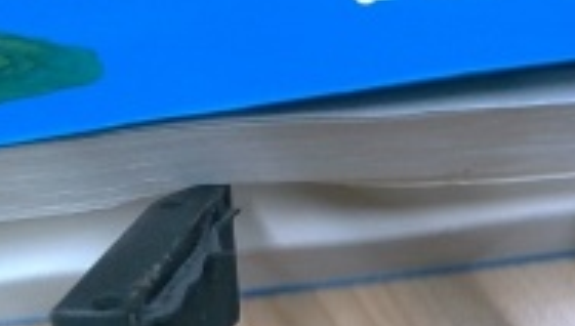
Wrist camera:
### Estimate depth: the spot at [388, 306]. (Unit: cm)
approx. 12.3cm

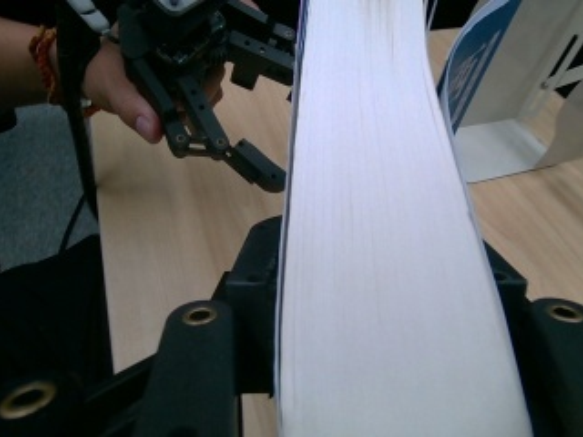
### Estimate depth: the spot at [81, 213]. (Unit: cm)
approx. 117.7cm

